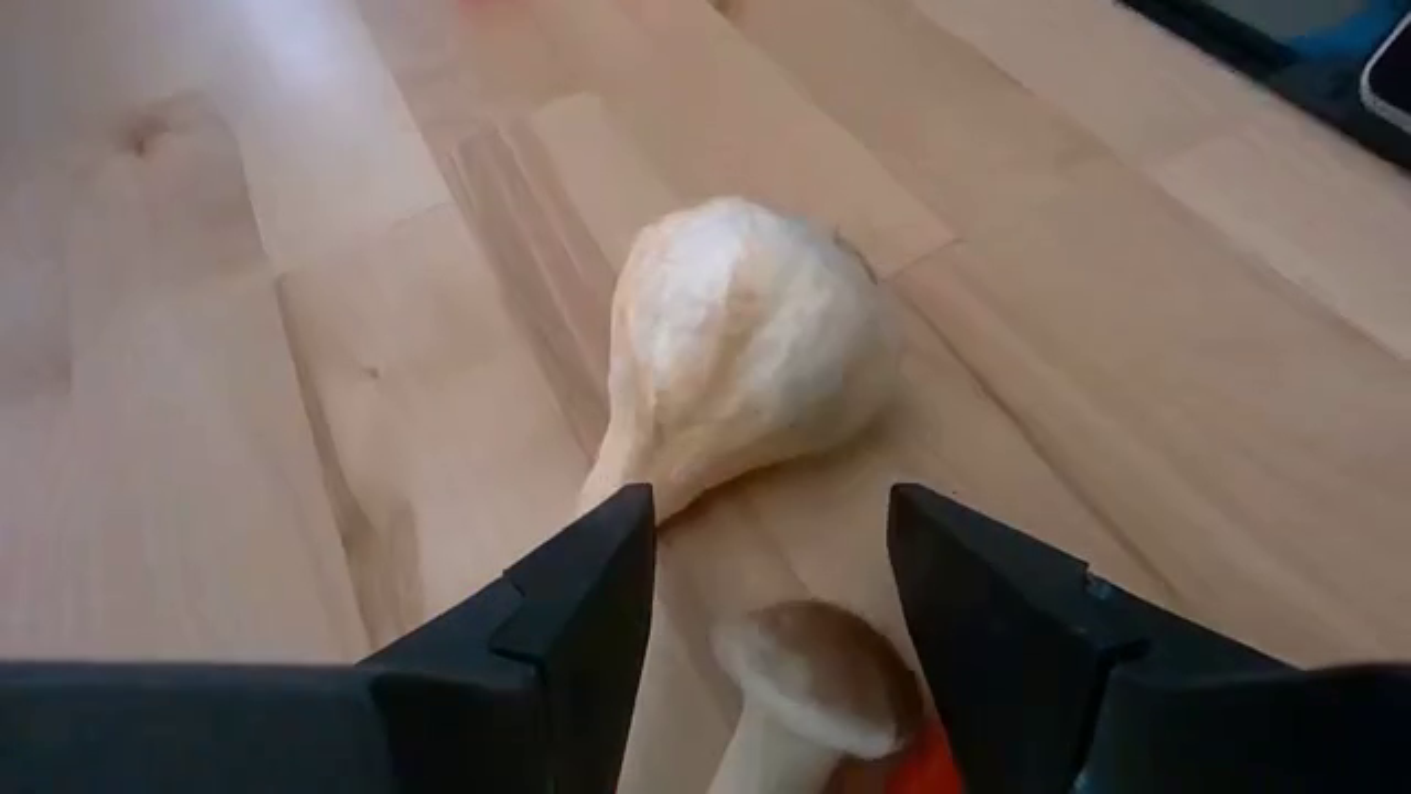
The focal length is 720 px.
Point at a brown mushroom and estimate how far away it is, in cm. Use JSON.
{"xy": [821, 673], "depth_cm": 10.4}
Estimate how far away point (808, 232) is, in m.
0.119
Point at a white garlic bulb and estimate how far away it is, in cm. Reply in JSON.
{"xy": [752, 367], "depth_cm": 11.2}
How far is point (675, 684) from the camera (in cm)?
11.4
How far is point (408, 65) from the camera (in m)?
0.214
